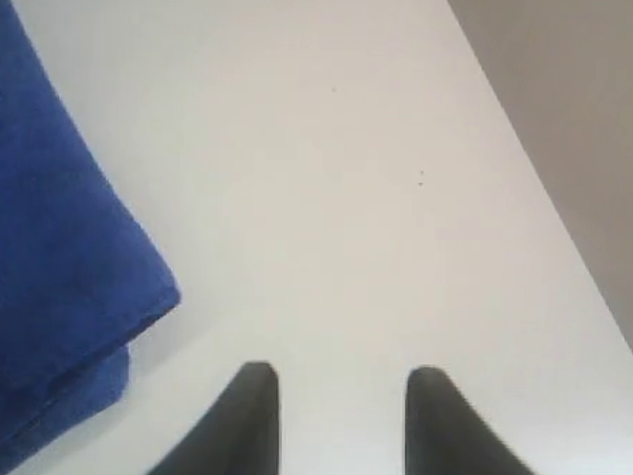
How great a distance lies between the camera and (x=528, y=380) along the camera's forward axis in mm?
353

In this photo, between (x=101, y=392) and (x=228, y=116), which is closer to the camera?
(x=101, y=392)

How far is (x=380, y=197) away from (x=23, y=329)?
0.170 metres

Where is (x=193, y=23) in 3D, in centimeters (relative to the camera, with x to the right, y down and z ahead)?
(-5.0, -8.7, 28.6)

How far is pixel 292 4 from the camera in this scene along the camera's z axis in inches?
12.67

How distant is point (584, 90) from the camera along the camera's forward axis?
727 millimetres

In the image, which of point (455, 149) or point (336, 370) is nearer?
point (336, 370)

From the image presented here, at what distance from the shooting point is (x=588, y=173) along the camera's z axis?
776 millimetres

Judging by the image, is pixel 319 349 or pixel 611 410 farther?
pixel 611 410

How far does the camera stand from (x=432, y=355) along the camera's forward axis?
0.318 meters

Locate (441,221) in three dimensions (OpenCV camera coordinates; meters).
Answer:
(0.062, -0.008, 0.345)

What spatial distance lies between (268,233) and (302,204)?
0.075 ft

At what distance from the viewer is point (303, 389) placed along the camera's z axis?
0.272 metres

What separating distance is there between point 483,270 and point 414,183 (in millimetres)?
59

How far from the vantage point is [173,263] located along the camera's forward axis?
0.253 meters

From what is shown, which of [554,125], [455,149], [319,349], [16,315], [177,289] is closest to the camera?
[16,315]

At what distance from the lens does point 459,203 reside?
356 millimetres

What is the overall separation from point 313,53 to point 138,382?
0.169 m

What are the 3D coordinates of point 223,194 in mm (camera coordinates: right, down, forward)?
(-36, -17, 273)

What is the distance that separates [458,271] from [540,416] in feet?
0.280

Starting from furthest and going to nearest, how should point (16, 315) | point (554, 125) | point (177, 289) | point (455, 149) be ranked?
point (554, 125), point (455, 149), point (177, 289), point (16, 315)

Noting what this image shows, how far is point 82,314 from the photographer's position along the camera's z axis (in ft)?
0.720
